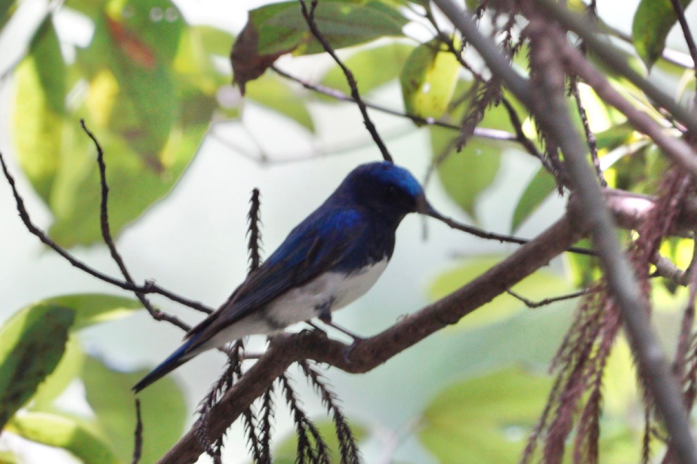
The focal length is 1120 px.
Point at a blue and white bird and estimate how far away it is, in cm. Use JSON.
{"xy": [315, 262], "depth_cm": 52.1}
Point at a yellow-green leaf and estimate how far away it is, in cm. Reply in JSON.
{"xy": [369, 68], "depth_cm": 59.4}
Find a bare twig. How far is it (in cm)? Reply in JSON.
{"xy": [396, 113], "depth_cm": 46.1}
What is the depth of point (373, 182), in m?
0.543
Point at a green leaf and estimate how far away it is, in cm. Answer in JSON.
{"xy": [40, 110], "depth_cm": 52.4}
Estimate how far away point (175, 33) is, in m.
0.512
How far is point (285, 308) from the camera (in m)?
0.507
